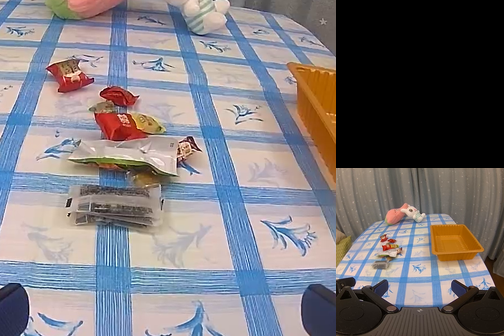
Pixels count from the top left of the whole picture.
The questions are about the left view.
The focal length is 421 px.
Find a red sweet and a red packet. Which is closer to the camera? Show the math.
Red sweet: pixel (119, 96), depth: about 52.2 cm
Red packet: pixel (118, 126), depth: about 44.8 cm
Comparison: 44.8 < 52.2
Closer: red packet
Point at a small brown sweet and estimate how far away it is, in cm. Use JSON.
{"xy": [190, 148], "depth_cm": 44.9}
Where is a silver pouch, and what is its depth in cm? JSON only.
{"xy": [127, 154], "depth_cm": 42.2}
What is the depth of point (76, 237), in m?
0.360
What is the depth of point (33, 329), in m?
0.287
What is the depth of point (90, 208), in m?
0.365
